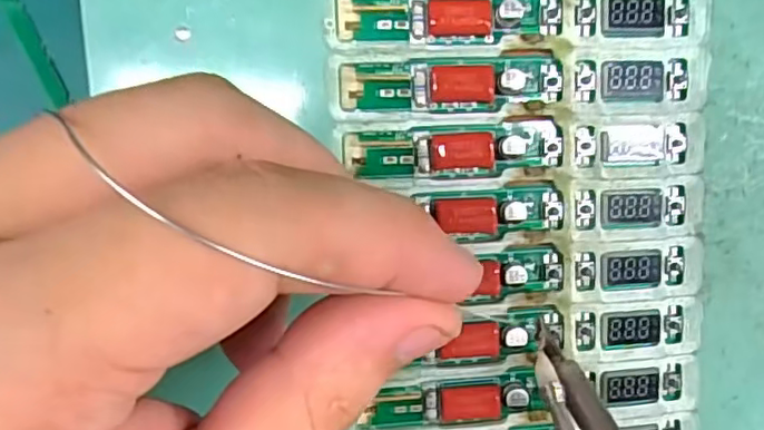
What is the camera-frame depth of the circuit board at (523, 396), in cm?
19.0
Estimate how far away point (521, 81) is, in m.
0.173
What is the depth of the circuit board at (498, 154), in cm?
18.1
